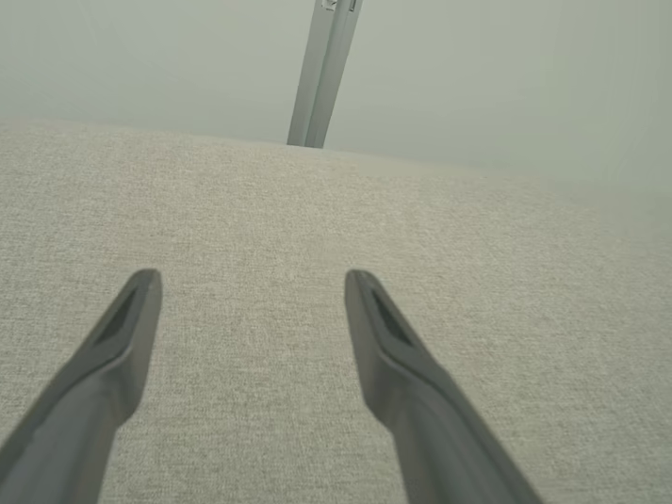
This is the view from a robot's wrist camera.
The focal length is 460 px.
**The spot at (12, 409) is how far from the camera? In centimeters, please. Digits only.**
16.5

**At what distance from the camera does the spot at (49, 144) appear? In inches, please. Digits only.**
13.8

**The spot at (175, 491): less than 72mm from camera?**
no

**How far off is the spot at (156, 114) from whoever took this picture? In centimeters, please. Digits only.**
70.5

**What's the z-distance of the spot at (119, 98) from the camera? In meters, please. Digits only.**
0.675

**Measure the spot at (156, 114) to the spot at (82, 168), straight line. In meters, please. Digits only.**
0.424

